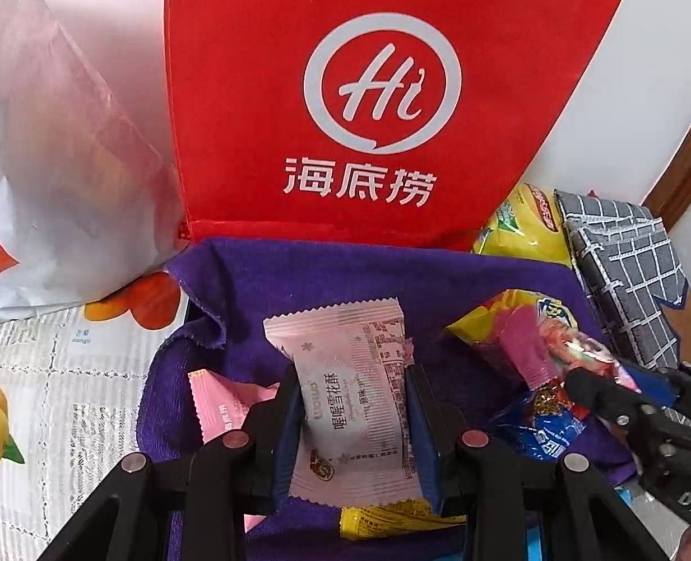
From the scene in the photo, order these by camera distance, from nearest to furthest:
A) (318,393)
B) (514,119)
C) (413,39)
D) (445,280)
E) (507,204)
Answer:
(318,393) → (413,39) → (514,119) → (445,280) → (507,204)

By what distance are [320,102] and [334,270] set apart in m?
0.124

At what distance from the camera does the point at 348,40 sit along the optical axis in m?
0.136

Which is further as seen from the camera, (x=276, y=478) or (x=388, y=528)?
(x=388, y=528)

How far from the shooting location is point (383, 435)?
0.349 ft

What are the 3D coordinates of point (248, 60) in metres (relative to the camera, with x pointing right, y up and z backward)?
(-0.047, 0.107, -0.137)

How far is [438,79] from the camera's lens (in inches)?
6.12

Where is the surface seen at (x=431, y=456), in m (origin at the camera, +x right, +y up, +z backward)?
(0.021, -0.042, -0.074)

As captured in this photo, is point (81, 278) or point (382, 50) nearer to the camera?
point (382, 50)

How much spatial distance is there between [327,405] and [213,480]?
0.159 feet

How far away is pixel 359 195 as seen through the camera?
218 mm

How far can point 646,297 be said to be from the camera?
307mm

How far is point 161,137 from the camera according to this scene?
25.5cm

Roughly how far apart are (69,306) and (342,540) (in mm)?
250

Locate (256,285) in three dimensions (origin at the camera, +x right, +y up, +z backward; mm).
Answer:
(-64, -4, -243)

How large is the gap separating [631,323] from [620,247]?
0.472 ft

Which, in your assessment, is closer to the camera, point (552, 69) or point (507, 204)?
point (552, 69)

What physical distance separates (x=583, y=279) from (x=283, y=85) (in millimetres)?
328

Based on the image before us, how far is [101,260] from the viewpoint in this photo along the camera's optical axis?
18.8 cm

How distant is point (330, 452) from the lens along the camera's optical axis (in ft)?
0.344

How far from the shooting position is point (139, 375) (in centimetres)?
19.3

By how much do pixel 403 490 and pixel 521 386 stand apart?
17.0cm

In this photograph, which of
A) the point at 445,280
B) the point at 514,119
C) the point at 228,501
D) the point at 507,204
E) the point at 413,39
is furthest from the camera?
the point at 507,204
